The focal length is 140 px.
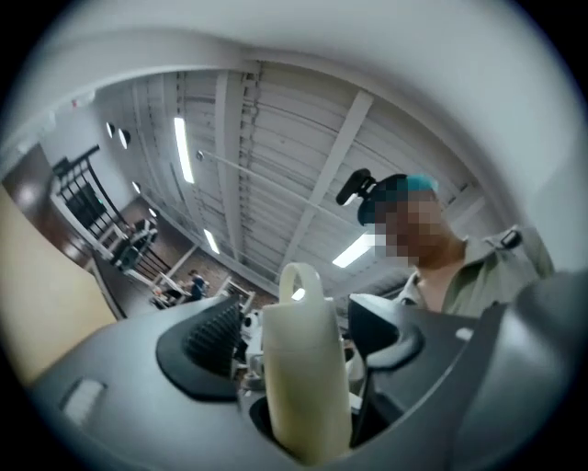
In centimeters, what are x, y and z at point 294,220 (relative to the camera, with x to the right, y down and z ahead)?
(-1.4, -19.7, 255.2)

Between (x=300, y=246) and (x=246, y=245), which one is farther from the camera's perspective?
(x=246, y=245)

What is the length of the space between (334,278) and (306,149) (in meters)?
2.992

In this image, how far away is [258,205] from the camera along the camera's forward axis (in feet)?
8.712

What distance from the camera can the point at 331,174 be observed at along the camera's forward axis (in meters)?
1.430

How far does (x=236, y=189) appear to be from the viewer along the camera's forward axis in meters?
2.472

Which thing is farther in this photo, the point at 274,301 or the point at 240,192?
the point at 274,301

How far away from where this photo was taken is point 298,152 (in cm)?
165.2

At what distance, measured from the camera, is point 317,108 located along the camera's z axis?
1.203 metres

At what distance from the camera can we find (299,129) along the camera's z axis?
144.1 centimetres

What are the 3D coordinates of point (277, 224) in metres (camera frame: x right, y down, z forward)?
(-0.375, -0.125, 2.838)

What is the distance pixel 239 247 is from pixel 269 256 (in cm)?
98.7

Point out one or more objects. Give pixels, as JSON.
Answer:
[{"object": "looped lid", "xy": [312, 314]}]

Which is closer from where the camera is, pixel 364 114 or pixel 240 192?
pixel 364 114

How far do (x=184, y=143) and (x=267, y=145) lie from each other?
1.280m

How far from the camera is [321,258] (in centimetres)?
301.2

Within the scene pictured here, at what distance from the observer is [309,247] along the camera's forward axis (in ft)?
9.619

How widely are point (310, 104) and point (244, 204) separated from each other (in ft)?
7.156
